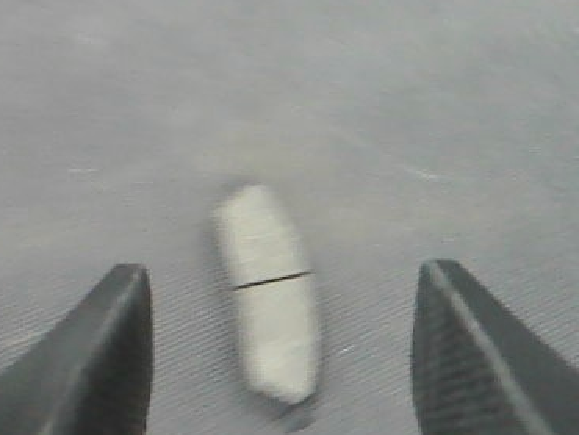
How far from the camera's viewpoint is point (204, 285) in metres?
0.36

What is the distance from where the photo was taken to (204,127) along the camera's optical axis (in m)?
0.39

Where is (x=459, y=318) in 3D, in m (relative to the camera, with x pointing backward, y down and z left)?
(-0.102, 0.013, -0.022)

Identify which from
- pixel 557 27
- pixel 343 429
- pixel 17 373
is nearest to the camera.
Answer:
pixel 17 373

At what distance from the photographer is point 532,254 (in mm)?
383

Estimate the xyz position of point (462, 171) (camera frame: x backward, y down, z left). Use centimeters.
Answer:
(-39.7, -2.4, -8.8)

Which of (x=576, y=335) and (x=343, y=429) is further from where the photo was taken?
(x=576, y=335)

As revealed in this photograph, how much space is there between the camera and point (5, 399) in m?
0.09

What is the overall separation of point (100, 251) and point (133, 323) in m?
0.26

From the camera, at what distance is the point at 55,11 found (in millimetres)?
410

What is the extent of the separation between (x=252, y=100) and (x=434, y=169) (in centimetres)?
10.1

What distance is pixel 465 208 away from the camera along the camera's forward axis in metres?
0.39

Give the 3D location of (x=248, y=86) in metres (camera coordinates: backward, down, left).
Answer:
(-0.404, -0.069, 0.022)

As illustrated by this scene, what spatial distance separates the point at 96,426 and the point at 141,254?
0.28m

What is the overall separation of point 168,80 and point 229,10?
0.06 meters

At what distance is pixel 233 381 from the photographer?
1.129ft

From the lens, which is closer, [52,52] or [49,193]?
[49,193]

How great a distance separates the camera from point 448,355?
10.5 cm

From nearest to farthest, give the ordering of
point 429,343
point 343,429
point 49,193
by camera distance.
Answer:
point 429,343 → point 343,429 → point 49,193

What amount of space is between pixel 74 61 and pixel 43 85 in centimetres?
2.1

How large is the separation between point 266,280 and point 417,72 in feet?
0.49

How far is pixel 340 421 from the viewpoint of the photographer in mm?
343

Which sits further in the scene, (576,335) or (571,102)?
(571,102)
